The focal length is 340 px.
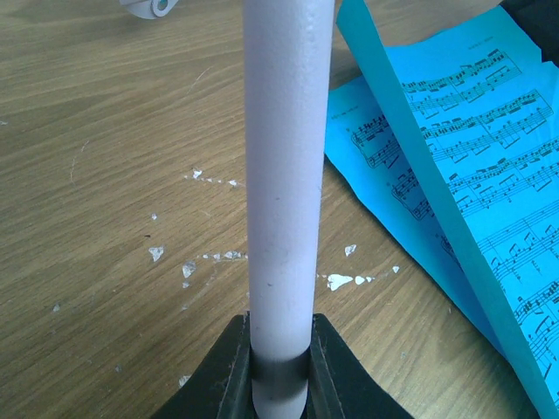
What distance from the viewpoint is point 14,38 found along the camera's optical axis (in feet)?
0.572

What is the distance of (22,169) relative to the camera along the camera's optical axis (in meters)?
0.145

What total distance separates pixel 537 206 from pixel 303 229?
9.29 inches

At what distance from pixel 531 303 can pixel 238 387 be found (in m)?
0.199

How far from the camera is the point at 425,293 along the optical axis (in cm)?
17.5

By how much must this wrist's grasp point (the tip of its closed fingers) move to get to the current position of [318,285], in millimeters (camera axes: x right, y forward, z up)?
(18, 65, 1)

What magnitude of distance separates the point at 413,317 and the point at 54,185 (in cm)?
17.5

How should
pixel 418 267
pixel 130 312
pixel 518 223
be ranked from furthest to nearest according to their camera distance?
pixel 518 223 → pixel 418 267 → pixel 130 312

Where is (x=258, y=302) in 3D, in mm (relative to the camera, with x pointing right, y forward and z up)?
(-4, 67, -18)

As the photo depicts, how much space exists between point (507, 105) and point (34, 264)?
311 mm

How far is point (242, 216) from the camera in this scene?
165mm

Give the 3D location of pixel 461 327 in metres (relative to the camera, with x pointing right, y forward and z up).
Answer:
(0.092, 0.171, -0.058)

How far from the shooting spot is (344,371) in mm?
61

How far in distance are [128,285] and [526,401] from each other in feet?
0.625

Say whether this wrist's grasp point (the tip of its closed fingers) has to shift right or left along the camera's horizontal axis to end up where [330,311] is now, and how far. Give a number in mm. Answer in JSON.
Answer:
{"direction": "right", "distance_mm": 23}

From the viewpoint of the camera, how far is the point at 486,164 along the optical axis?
23.2 cm

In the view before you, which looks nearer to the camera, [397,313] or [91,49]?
[397,313]

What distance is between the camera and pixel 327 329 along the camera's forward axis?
0.247 ft

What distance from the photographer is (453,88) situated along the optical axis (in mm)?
261

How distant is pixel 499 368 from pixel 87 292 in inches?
7.51

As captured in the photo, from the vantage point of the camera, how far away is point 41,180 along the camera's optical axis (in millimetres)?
145

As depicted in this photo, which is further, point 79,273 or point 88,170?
point 88,170

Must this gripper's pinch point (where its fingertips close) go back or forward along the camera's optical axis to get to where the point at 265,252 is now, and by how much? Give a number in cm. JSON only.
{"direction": "back", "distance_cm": 3.3}

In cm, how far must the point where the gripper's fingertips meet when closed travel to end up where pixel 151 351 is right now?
6.0

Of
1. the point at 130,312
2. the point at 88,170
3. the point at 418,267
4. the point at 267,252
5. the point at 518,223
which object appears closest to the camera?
the point at 267,252

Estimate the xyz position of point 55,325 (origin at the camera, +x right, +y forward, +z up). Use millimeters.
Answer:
(-80, 122, -40)
